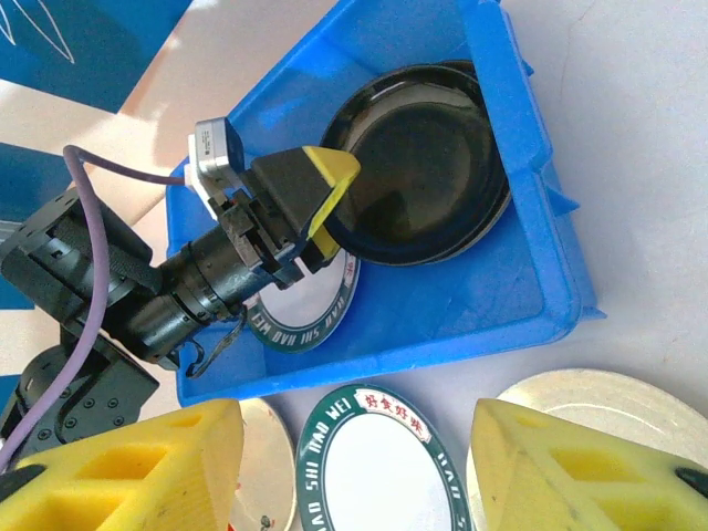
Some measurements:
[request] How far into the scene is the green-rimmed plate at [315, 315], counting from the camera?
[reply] 0.398 meters or so.
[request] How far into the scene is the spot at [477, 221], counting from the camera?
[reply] 0.280 meters or so.
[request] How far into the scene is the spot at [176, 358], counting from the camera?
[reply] 0.318 meters or so.
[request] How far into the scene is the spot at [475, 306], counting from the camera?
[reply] 0.303 meters or so.
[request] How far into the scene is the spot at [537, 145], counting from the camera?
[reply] 0.187 meters or so.
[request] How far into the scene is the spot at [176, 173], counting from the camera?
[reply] 0.444 meters or so.
